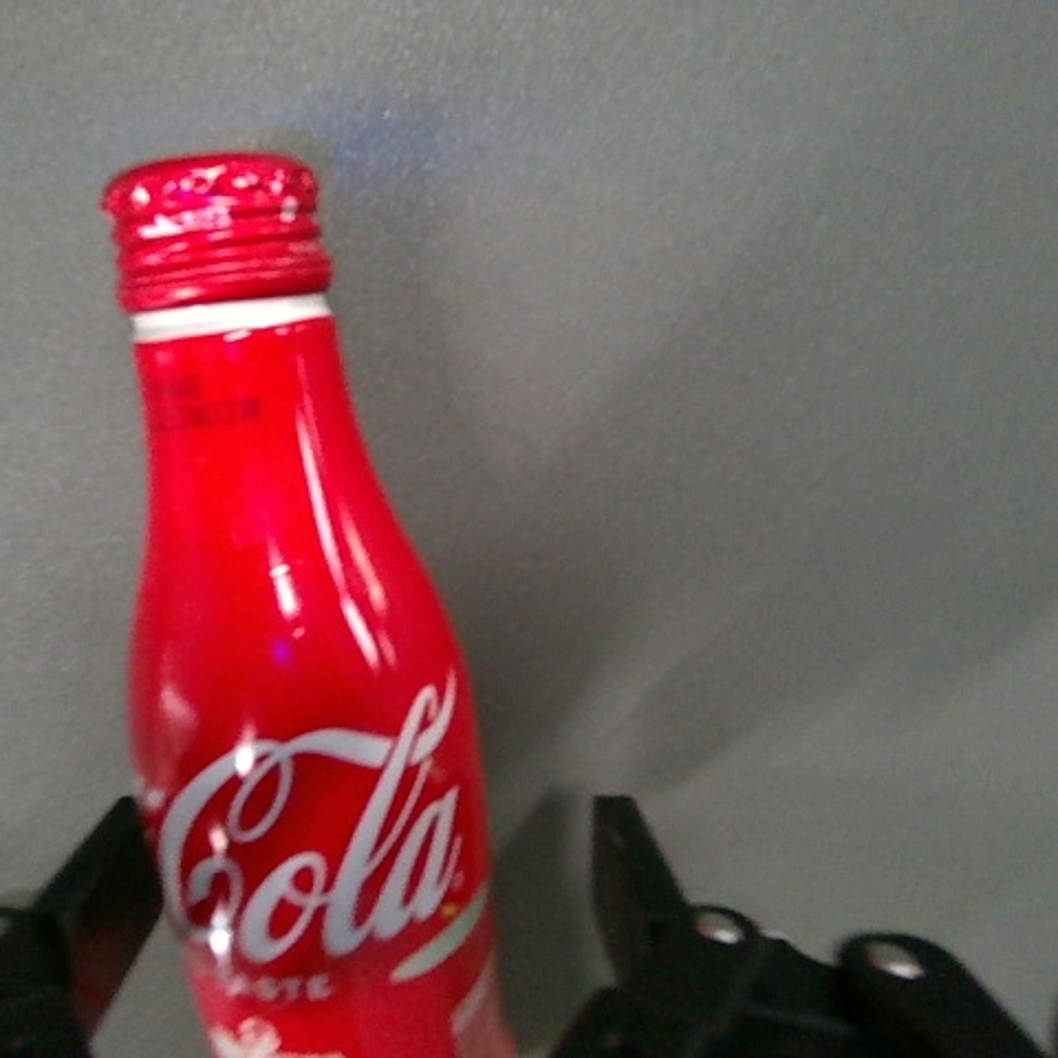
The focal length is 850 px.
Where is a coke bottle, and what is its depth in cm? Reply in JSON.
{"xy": [294, 728], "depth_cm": 10.7}
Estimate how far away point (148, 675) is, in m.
0.114
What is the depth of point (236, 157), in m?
0.105
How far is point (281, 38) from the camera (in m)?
0.131
